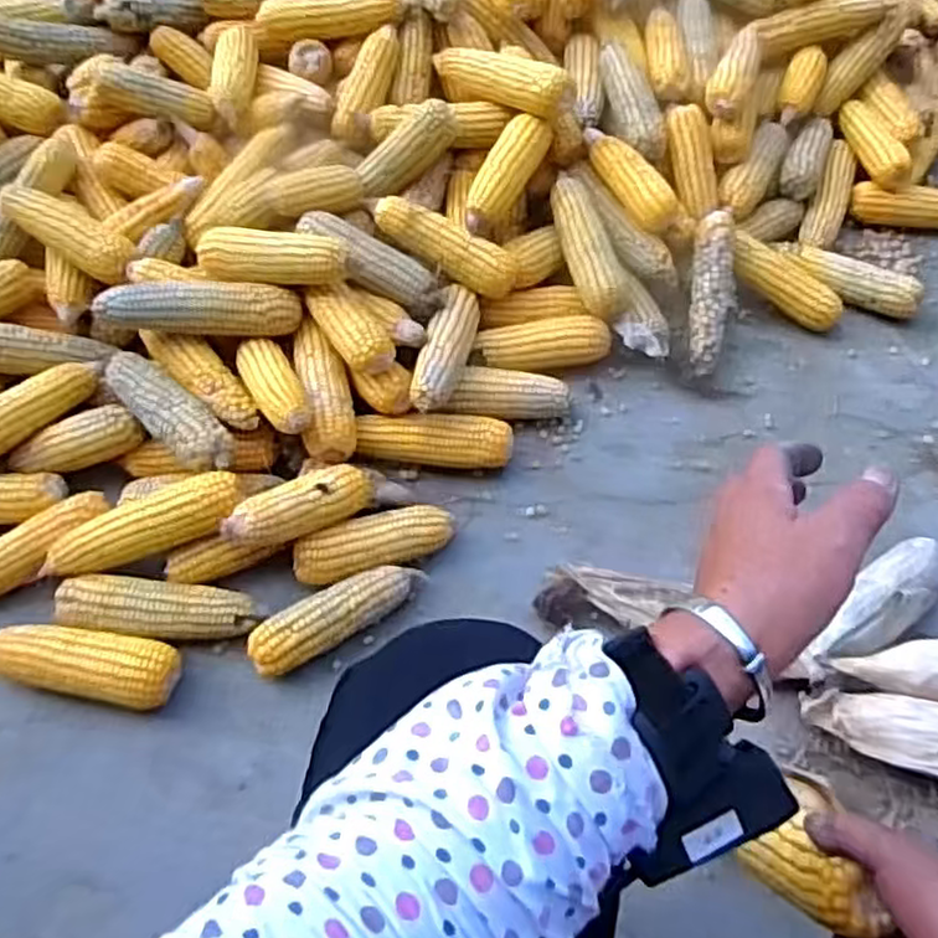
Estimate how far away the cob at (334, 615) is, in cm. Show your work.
Edge pixels: (250, 663), (417, 569)
True size ≈ 17.7 cm
Size in the image = √((417 - 250)² + (663 - 569)²) = 192 px
Focal length ≈ 850 px
Distance from the camera = focal length × true size / size in the image = 850 × 17.7 / 192 = 78.4 cm
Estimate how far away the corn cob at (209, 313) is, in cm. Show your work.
Edge pixels: (93, 304), (302, 313)
True size ≈ 21.2 cm
Size in the image = √((302 - 93)² + (313 - 304)²) = 209 px
Distance from the camera = focal length × true size / size in the image = 850 × 21.2 / 209 = 86.2 cm
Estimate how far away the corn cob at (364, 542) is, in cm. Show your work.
Edge pixels: (293, 565), (455, 525)
True size ≈ 16.1 cm
Size in the image = √((455 - 293)² + (565 - 525)²) = 167 px
Distance from the camera = focal length × true size / size in the image = 850 × 16.1 / 167 = 81.9 cm
